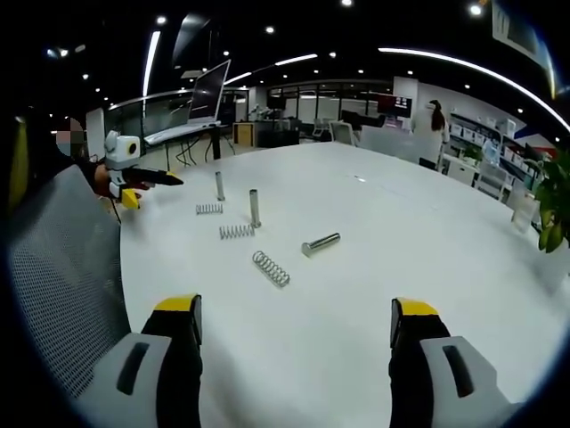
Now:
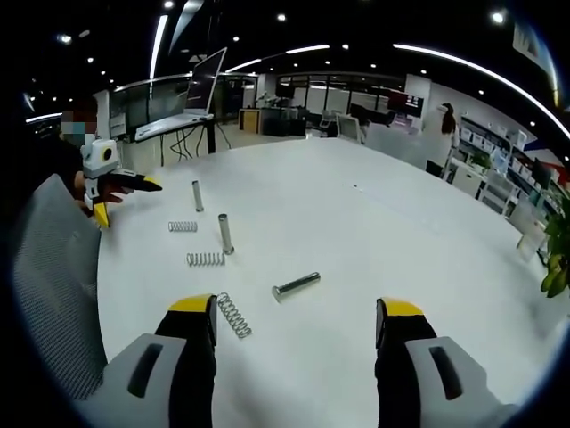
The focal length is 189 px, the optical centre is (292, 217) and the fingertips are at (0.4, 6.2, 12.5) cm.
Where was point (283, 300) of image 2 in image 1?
[312, 254]
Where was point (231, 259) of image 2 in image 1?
[259, 231]
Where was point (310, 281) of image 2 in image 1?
[332, 240]
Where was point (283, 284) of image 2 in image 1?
[312, 242]
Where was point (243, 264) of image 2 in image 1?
[272, 232]
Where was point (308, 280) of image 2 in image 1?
[331, 239]
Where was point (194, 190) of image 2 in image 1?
[217, 180]
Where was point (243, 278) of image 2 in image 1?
[274, 242]
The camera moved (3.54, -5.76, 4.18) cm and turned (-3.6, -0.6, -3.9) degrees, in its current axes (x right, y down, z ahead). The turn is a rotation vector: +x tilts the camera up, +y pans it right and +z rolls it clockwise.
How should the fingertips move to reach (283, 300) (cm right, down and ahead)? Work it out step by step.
Match in image 1: (312, 254)
Lens distortion: too large to triangulate
Depth by eye ≈ 19.6 cm
Right of the camera ≈ -1.0 cm
Down from the camera ≈ 9.2 cm
From the fingertips = (right, down, depth) - fingertips = (-1.0, 9.2, 19.6) - (0.4, 6.2, 12.5) = (-1.4, 3.0, 7.1) cm
Between the fingers? no
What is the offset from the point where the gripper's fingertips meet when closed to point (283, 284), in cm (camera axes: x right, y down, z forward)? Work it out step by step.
Match in image 1: (312, 242)
Lens distortion: small
Corrected for the turn = (312, 242) rotated by (3.6, 0.6, 3.9) degrees = (313, 231)
Disparity in y = 231 - 284 = -53 px
Pixels from centre = 231 - 217 = 14 px
Depth = (focal length · move down - pixels from centre · move ahead) / disparity = (189 · (-5.76) - 14 · 4.18) / (-53) = (-1088.64 - 58.52) / (-53) = -1147.16 / (-53) = 21.6 cm
Right of the camera ≈ -1.1 cm
Down from the camera ≈ 8.1 cm
From the fingertips = (right, down, depth) - fingertips = (-1.1, 8.1, 21.6) - (0.4, 6.2, 12.5) = (-1.5, 1.9, 9.1) cm
Between the fingers? no
